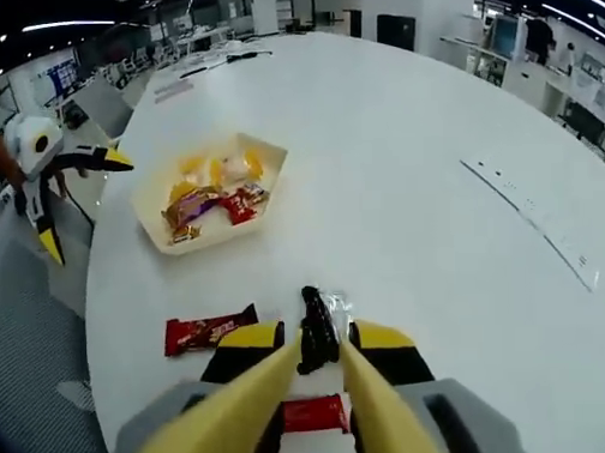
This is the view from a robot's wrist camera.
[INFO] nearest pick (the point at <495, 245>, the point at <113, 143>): point at <495, 245>
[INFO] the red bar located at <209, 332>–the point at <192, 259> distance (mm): 96
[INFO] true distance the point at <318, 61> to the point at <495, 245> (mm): 820
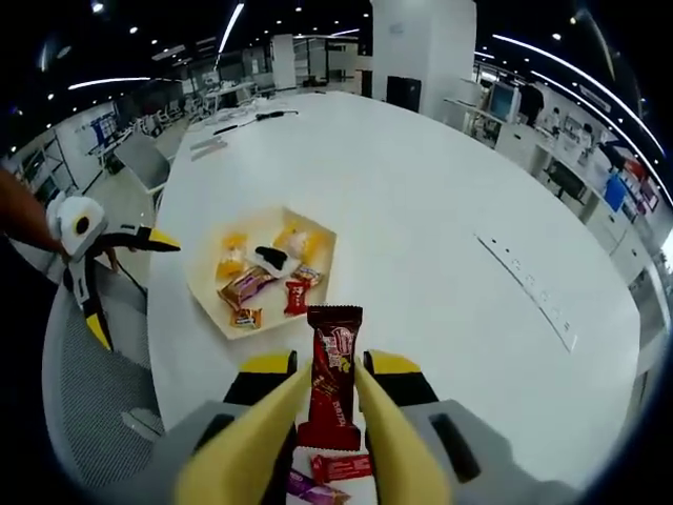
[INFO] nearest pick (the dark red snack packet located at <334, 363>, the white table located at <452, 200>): dark red snack packet
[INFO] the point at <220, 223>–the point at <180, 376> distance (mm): 285
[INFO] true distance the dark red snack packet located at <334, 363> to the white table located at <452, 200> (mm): 439
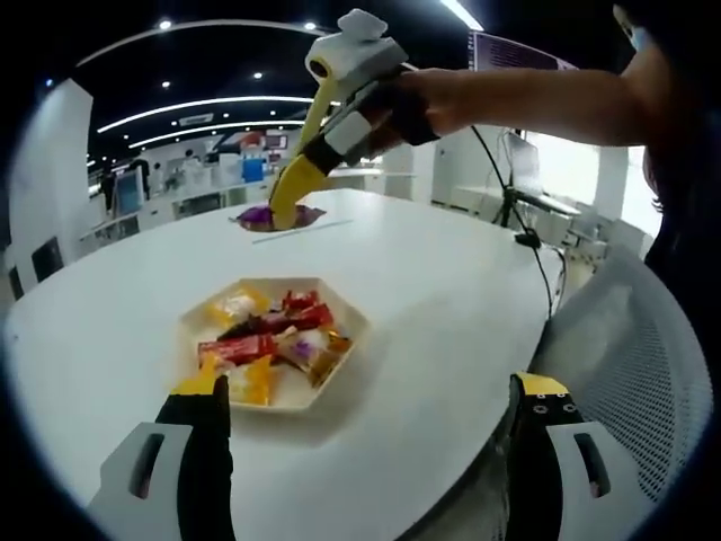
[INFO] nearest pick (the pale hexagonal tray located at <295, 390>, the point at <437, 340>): pale hexagonal tray located at <295, 390>
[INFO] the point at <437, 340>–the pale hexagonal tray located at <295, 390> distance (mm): 165
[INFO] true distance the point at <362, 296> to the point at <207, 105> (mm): 6167
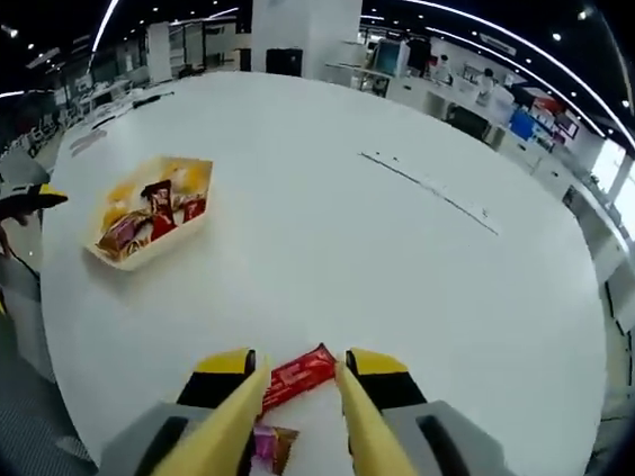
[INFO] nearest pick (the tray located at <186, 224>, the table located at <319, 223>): tray
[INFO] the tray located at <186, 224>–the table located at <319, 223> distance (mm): 151
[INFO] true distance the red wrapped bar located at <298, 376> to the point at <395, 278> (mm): 142
